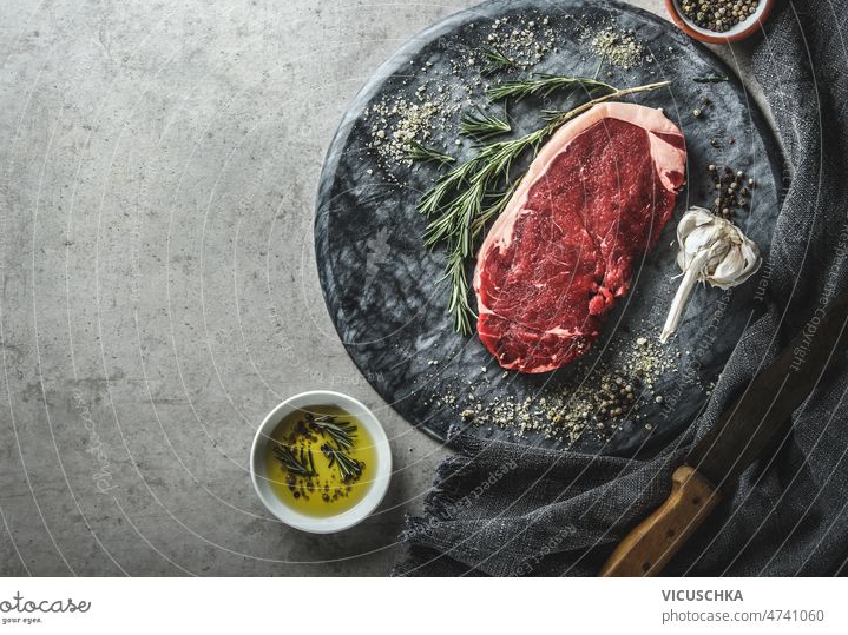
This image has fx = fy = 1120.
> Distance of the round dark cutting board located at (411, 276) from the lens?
Roughly 79.0 cm.
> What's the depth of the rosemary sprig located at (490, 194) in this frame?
Roughly 78.2 cm.
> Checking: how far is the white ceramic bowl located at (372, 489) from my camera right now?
Roughly 77.1 cm.
